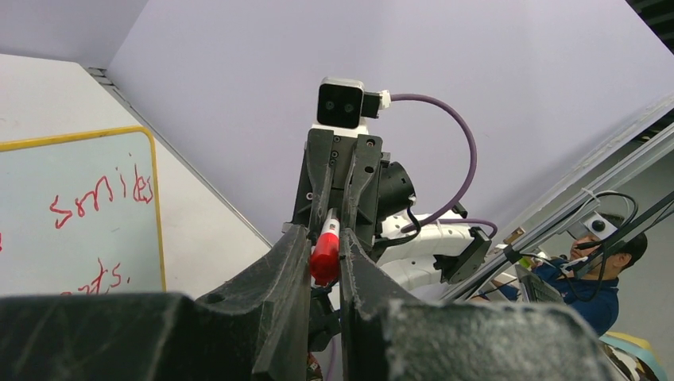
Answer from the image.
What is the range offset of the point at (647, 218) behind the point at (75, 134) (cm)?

Around 25.7 centimeters

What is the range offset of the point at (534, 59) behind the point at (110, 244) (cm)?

Around 34.3 centimeters

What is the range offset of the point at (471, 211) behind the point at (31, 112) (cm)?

Around 20.3 centimeters

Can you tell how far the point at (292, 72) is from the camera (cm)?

Around 80.6 centimeters

